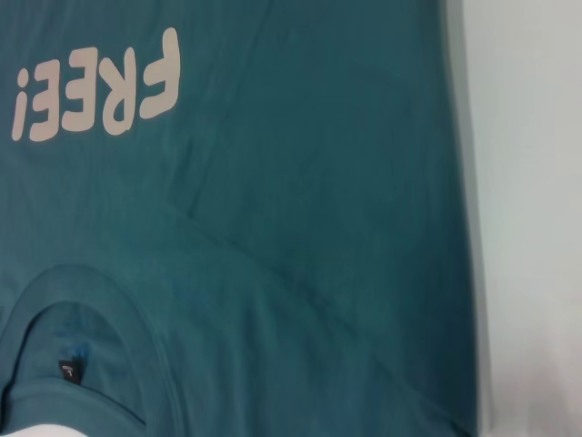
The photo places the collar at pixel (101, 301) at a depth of 34.1 cm.
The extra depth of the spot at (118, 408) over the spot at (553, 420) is 13.1 cm.
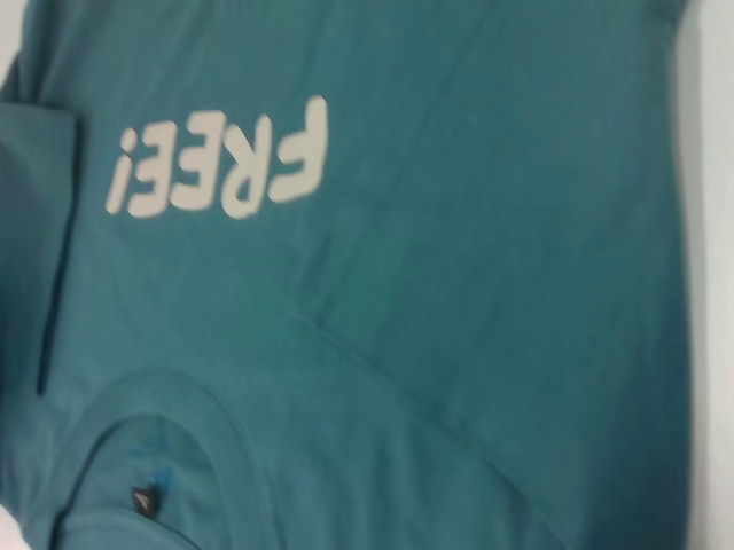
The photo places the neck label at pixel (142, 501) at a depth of 35.6 cm.
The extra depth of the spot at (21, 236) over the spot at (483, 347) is 23.3 cm.
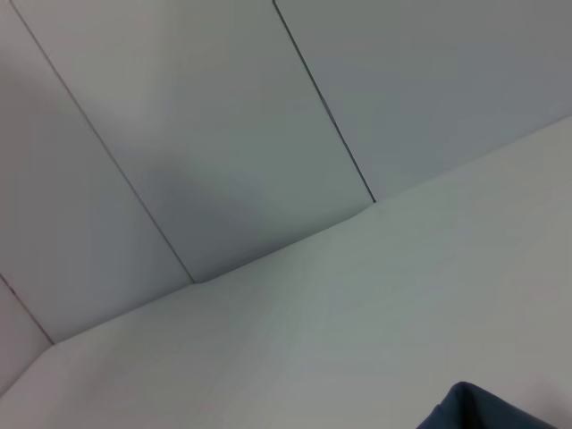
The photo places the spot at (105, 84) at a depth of 100.0 cm.
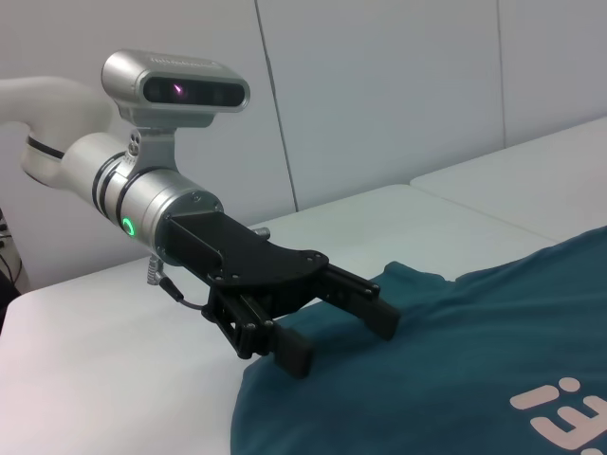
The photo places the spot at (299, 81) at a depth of 92.9 cm.
